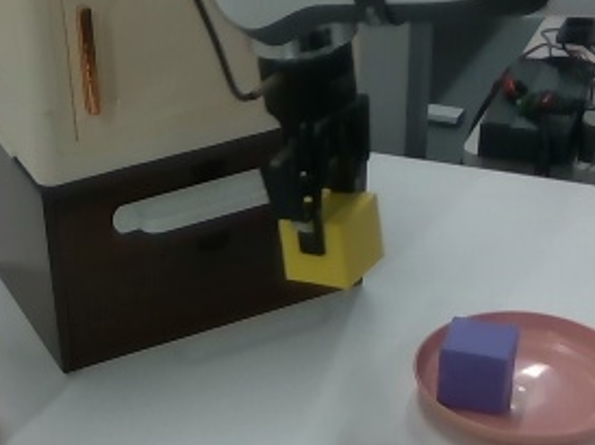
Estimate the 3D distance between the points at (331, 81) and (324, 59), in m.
0.017
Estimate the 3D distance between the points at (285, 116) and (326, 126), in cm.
4.5
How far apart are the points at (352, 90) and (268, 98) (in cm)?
6.6
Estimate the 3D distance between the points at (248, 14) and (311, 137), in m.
0.203
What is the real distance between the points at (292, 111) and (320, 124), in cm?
3.6
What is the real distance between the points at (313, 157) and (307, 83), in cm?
6.8
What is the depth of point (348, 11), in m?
0.819
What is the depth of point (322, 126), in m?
1.063
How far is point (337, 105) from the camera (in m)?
1.032
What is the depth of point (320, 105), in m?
1.028
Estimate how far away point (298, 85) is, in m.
1.022
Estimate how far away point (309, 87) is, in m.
1.021
